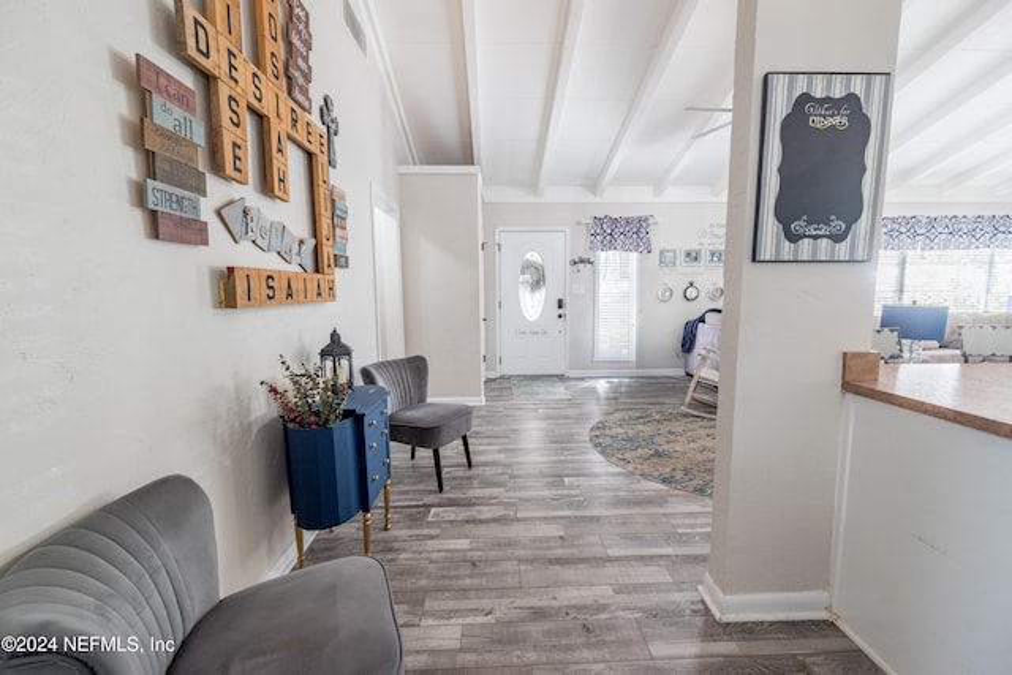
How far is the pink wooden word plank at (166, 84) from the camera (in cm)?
110.4
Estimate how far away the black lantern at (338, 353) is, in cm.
197.8
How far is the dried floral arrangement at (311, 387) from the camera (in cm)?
163.5
